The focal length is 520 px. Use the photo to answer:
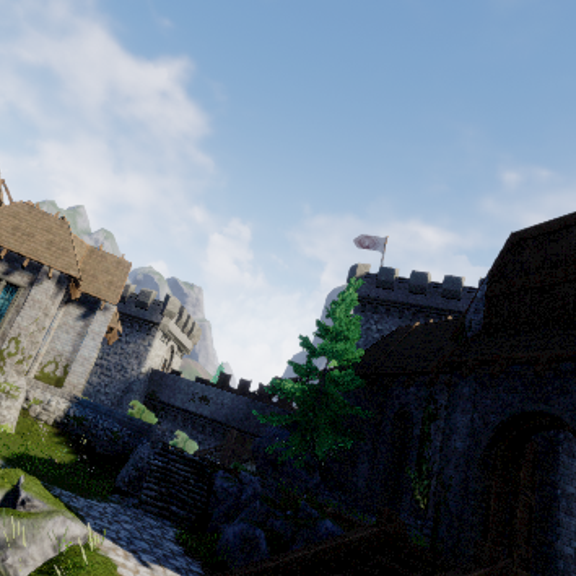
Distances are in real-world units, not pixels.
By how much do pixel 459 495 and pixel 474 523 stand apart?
93 cm

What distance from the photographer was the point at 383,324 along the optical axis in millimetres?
45482

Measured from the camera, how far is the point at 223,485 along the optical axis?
61.0 feet

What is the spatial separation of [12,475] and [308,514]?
7587 mm

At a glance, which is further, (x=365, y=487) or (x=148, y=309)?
(x=148, y=309)

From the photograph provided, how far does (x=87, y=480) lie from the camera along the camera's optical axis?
19773mm

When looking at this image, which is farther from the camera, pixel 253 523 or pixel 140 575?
pixel 253 523

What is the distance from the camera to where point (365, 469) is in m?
24.5

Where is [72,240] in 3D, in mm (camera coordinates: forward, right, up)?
(27715, -12159, 2696)

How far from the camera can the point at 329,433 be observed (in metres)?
22.5

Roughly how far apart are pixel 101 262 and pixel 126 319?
2109 centimetres

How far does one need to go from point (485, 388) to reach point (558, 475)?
10.8ft

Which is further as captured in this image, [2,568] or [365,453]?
[365,453]

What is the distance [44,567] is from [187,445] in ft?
77.4

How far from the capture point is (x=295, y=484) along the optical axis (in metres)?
23.3

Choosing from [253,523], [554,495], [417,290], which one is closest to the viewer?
[253,523]

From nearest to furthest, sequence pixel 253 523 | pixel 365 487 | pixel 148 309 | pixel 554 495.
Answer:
1. pixel 253 523
2. pixel 554 495
3. pixel 365 487
4. pixel 148 309

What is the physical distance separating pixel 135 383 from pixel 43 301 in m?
24.8

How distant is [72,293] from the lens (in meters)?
28.8

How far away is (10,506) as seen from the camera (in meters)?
10.7

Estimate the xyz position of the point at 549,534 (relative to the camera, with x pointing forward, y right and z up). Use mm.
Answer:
(16734, 6764, -6347)

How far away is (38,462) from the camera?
18045 millimetres

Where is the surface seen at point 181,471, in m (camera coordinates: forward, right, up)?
(20.89, -4.23, -6.76)
